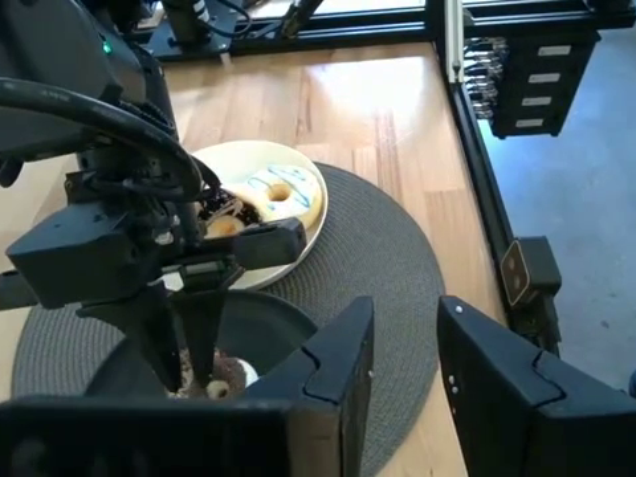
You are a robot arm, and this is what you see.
Is the target, the white plate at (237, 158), left or right of where the fingers are?
=> left
Would moving the gripper 8 inches in its pointing direction leave it still before the white plate?
=> yes
